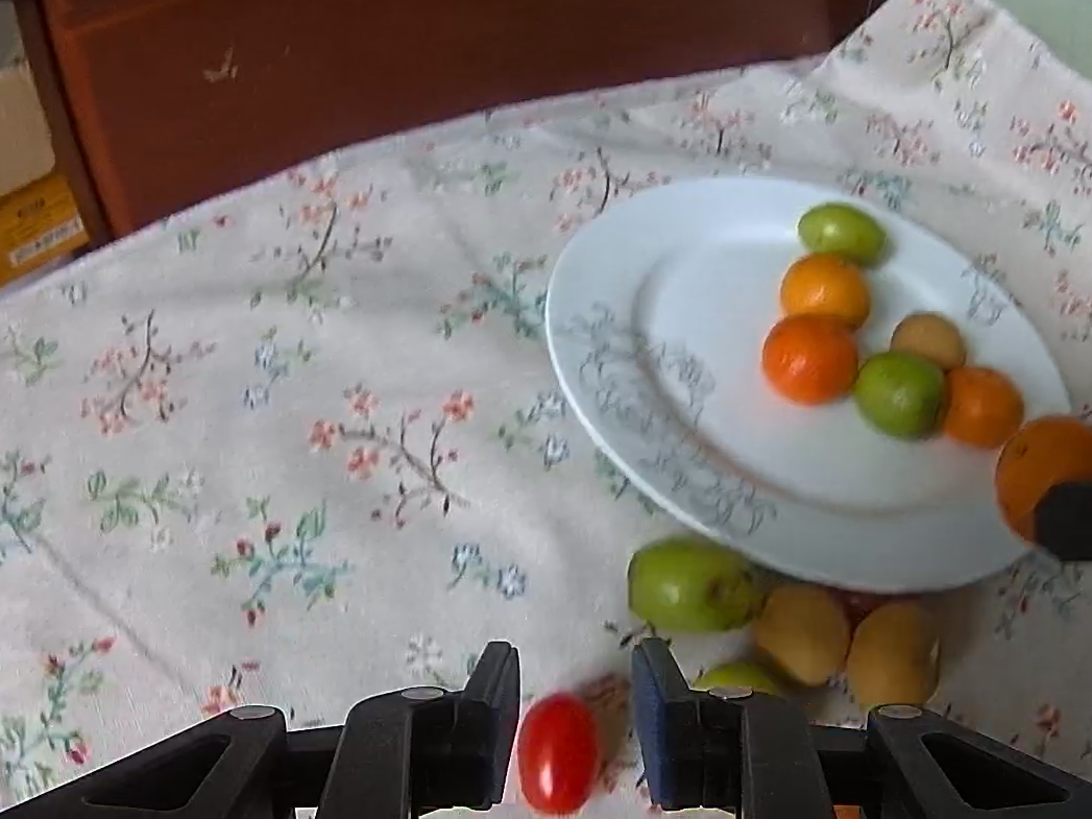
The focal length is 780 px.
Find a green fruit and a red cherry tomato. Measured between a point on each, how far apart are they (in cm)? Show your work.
Green fruit: pixel (682, 582), depth ≈ 20.1 cm
Red cherry tomato: pixel (555, 733), depth ≈ 18.1 cm
Offset in the image plane ≈ 4.7 cm
Depth offset = 20.1 − 18.1 = 2.0 cm
Total distance = √(offset in the image plane² + depth offset²) = √(4.7² + 2.0²) = 5.1 cm
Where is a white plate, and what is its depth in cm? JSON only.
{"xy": [665, 290], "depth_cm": 28.8}
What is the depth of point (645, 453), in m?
0.230
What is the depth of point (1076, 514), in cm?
15.0
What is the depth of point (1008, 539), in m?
0.226
